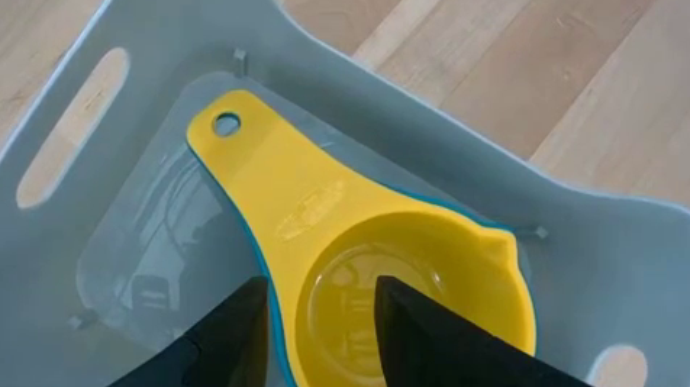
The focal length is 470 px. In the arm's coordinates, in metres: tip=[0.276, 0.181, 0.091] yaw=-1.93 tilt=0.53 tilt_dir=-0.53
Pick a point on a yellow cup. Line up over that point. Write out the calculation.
Yellow cup: at (348, 306)
Spot straight below the gripper: (297, 293)
Offset right in the image ~ 0.024 m
Offset up in the image ~ -0.005 m
Image right, in the arm's axes = (cos(yaw), sin(yaw)) = (cos(-1.93), sin(-1.93)) = (-0.352, -0.936)
Image up, in the arm's axes = (-sin(yaw), cos(yaw)) = (0.936, -0.352)
Move = offset right * image right + offset up * image up = 0.024 * (-0.352, -0.936) + (-0.005) * (0.936, -0.352) = (-0.013, -0.021) m
Target = tip + move = (0.276, 0.181) + (-0.013, -0.021) = (0.263, 0.160) m
Distance to move = sqrt((-0.013)**2 + (-0.021)**2) = 0.025 m
Lined up before the move (within 0.02 m)? 0.025 >= 0.02, so no
